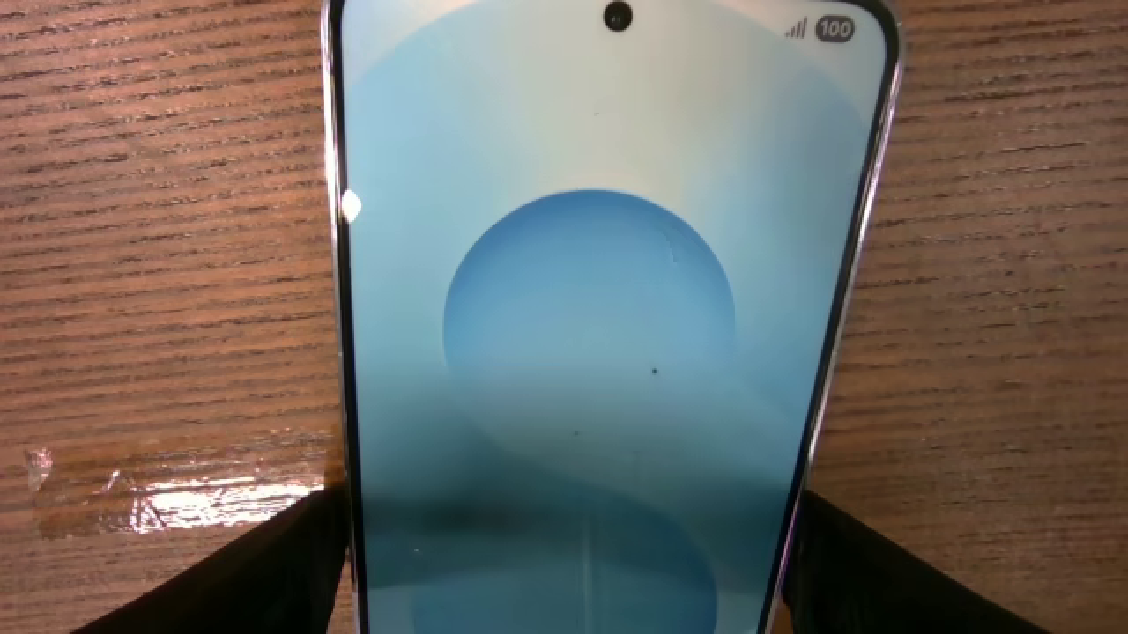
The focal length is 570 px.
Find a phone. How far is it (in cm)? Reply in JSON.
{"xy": [605, 157], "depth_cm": 7.5}
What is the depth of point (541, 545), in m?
0.094
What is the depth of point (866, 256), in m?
0.087
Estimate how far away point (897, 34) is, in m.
0.076
